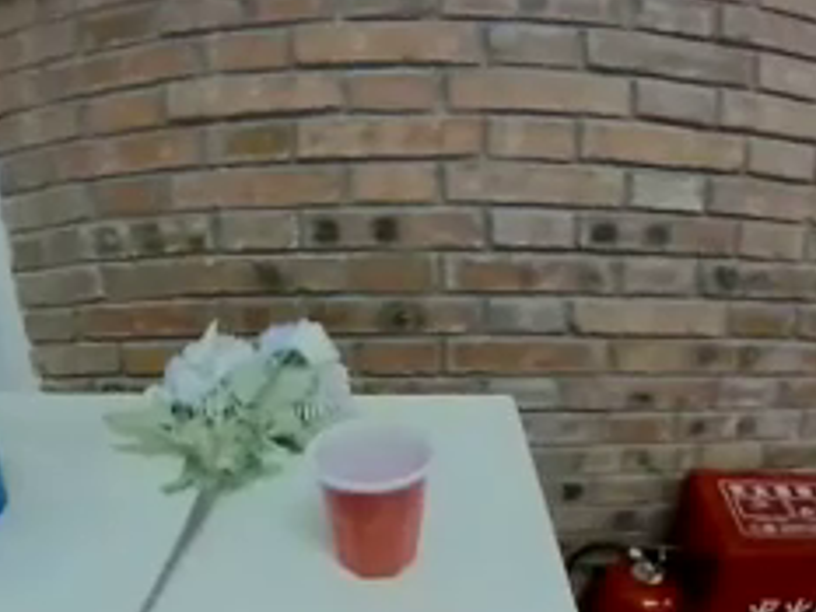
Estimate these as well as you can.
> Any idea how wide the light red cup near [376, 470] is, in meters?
Probably around 0.050 m.
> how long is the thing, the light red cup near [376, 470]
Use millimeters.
It's about 88 mm long.
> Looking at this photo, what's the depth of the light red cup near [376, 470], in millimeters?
Close to 291 mm.
